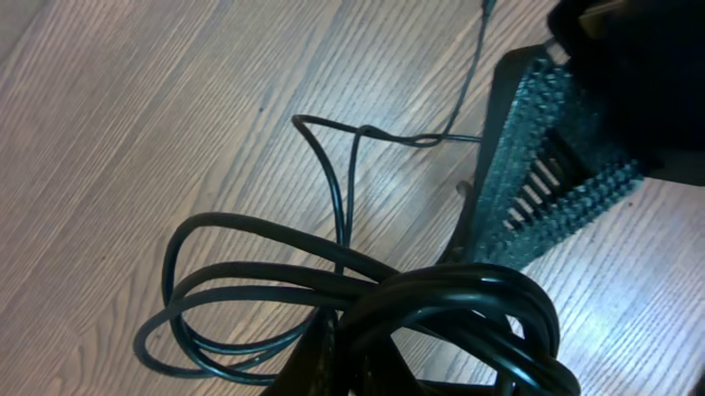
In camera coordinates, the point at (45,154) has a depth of 37.3cm.
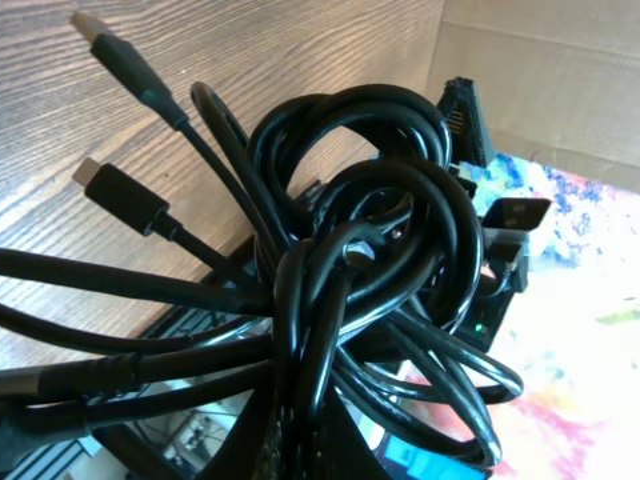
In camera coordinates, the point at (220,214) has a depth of 45.2cm.
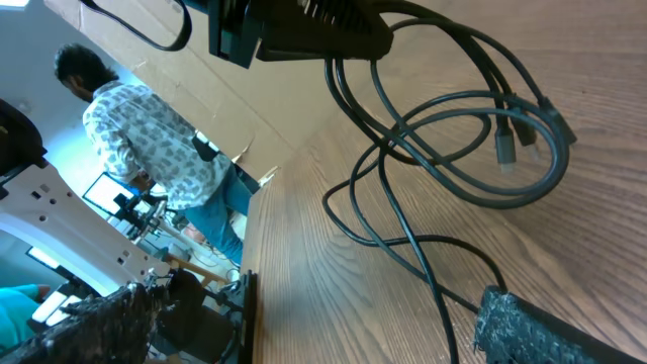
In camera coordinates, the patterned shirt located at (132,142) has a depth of 149.9cm.
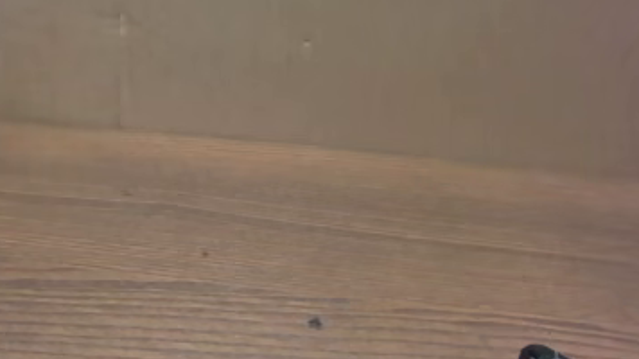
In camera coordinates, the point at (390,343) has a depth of 37.5cm.
